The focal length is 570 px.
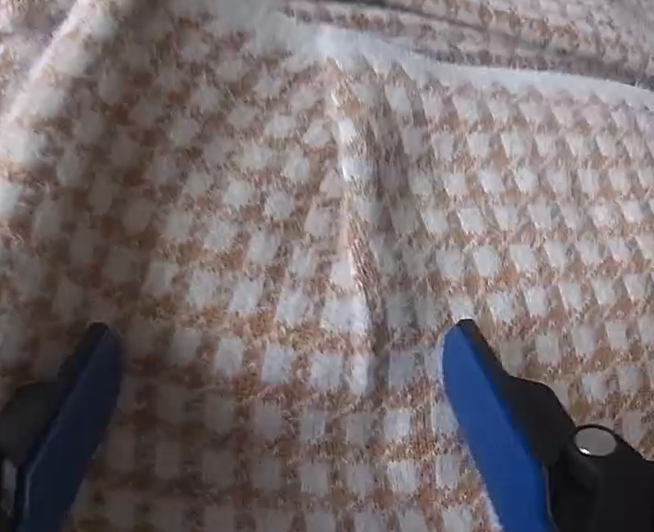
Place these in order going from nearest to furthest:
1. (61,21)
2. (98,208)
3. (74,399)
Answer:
(74,399), (98,208), (61,21)

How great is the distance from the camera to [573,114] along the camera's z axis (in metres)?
0.18

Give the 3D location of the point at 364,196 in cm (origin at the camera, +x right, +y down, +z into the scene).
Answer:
(1.0, -1.9, 15.4)

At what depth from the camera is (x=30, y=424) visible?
0.08 m

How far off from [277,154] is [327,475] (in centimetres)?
8.6

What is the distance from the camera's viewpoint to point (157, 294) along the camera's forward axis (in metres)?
0.13

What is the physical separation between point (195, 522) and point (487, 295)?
0.303 ft

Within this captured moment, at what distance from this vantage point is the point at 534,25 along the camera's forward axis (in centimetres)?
20.6

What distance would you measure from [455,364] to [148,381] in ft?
0.22

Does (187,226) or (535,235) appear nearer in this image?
(187,226)

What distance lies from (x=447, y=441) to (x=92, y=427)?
0.270 feet

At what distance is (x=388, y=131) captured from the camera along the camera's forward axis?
6.49 inches

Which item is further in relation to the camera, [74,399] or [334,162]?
[334,162]

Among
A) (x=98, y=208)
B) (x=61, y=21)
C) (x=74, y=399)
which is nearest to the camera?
(x=74, y=399)

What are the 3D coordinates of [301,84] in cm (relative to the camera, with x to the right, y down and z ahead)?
(-0.7, -5.5, 16.7)

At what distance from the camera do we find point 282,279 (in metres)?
0.14

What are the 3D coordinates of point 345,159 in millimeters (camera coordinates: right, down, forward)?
(5, -29, 157)

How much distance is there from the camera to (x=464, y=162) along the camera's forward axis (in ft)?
0.55

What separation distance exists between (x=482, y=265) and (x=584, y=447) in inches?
3.08

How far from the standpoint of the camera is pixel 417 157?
0.17 m

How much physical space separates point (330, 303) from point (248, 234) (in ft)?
0.09

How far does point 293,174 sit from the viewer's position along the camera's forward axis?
153mm
